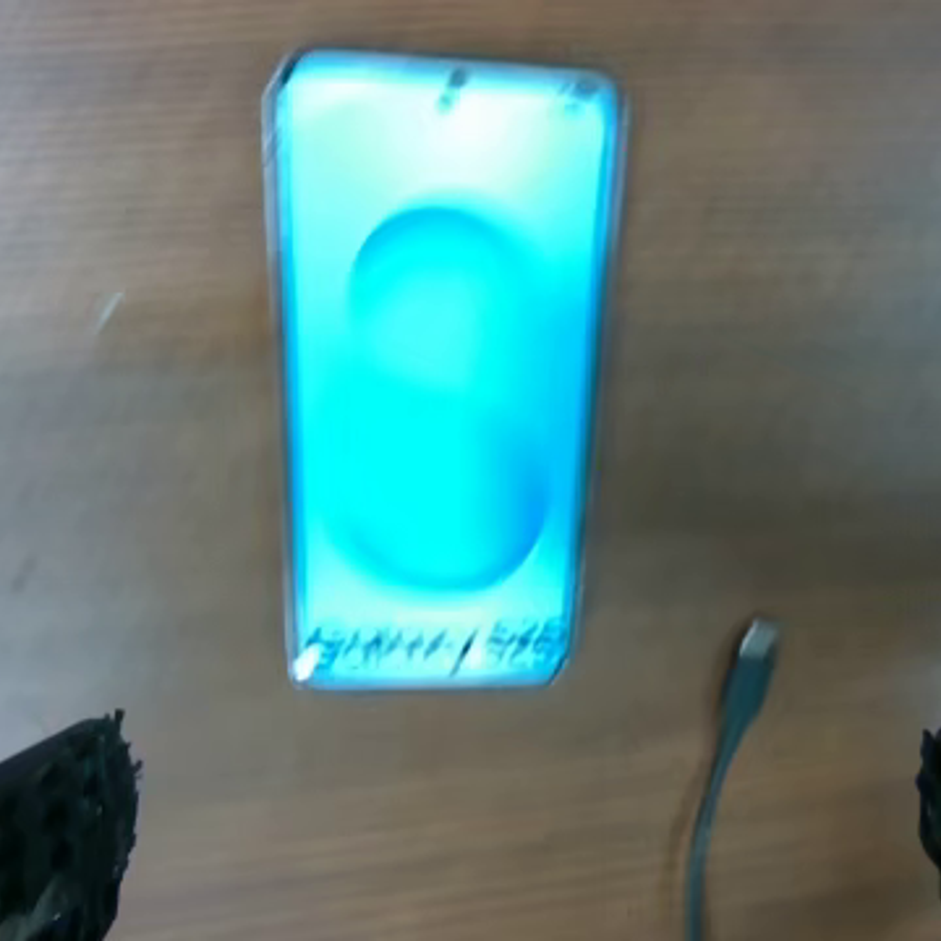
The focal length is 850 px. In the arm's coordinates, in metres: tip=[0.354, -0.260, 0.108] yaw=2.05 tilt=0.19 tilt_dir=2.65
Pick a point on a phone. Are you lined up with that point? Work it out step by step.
Phone: at (443, 158)
Spot straight below the gripper: (466, 456)
Error right in the image ≈ -0.003 m
Error up in the image ≈ 0.065 m
Image right, in the arm's axes = (cos(yaw), sin(yaw)) = (cos(2.05), sin(2.05)) = (-0.461, 0.887)
Image up, in the arm's axes = (-sin(yaw), cos(yaw)) = (-0.887, -0.461)
Move = error right * image right + error up * image up = -0.003 * (-0.461, 0.887) + 0.065 * (-0.887, -0.461) = (-0.056, -0.033) m
Target = tip + move = (0.354, -0.260) + (-0.056, -0.033) = (0.298, -0.293) m
Distance to move = sqrt((-0.056)^2 + (-0.033)^2) = 0.065 m
Lined up (within 0.02 m)? 0.065 >= 0.02, so no
